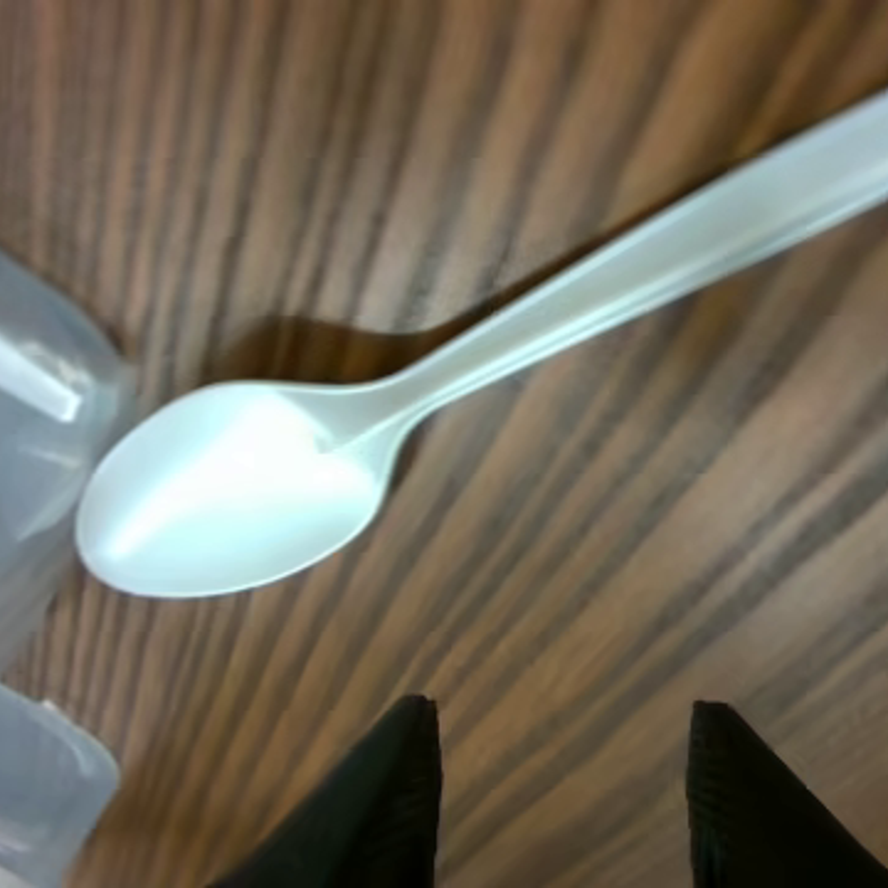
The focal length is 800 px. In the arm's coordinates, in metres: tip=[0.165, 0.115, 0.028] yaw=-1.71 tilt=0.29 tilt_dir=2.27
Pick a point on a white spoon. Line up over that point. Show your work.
White spoon: at (238, 484)
Spot straight below the gripper: (614, 507)
Gap right in the picture ≈ -0.057 m
Gap up in the picture ≈ 0.005 m
Picture right, in the arm's axes = (cos(yaw), sin(yaw)) = (cos(-1.71), sin(-1.71)) = (-0.139, -0.990)
Picture up, in the arm's axes = (-sin(yaw), cos(yaw)) = (0.990, -0.139)
Move = gap right × picture right + gap up × picture up = -0.057 × (-0.139, -0.990) + 0.005 × (0.990, -0.139) = (0.013, 0.056) m
New position = tip + move = (0.165, 0.115) + (0.013, 0.056) = (0.178, 0.171) m
Length of the move = √(0.013² + 0.056²) = 0.057 m
Lined up to begin with (within 0.02 m)? 0.057 ≥ 0.02, so no
